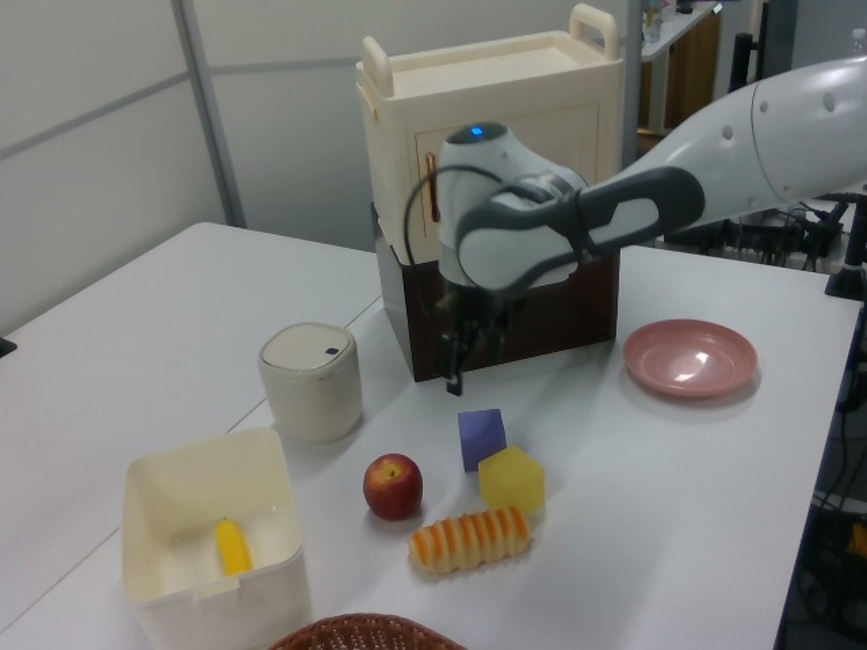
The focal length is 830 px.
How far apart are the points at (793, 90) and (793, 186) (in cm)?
7.7
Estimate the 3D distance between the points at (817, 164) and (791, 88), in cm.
6.5
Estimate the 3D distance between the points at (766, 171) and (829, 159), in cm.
4.9
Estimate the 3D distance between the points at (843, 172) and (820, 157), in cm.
2.4
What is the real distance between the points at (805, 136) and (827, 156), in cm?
2.3
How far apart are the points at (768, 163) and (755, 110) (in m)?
0.045
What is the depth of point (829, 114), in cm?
64.3
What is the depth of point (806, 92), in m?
0.657
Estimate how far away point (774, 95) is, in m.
0.676
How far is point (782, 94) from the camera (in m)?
0.671
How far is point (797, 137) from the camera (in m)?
0.660
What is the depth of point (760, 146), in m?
0.679
